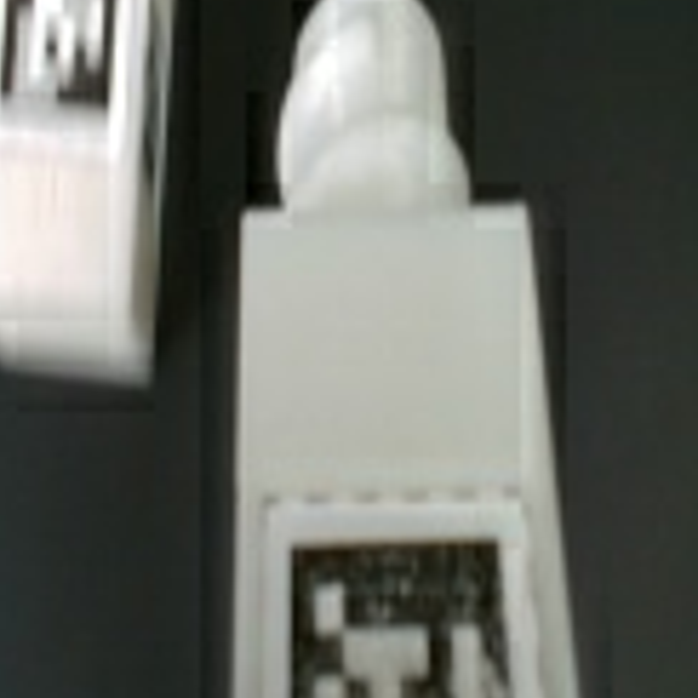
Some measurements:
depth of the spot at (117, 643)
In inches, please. 7.1
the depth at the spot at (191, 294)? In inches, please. 7.4
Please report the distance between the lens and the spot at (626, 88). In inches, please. 7.9
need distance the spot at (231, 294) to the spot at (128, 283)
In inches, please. 1.3
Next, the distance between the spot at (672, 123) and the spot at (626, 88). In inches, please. 0.4
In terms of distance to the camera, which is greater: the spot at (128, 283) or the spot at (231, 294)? spot at (231, 294)
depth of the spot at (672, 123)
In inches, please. 7.9
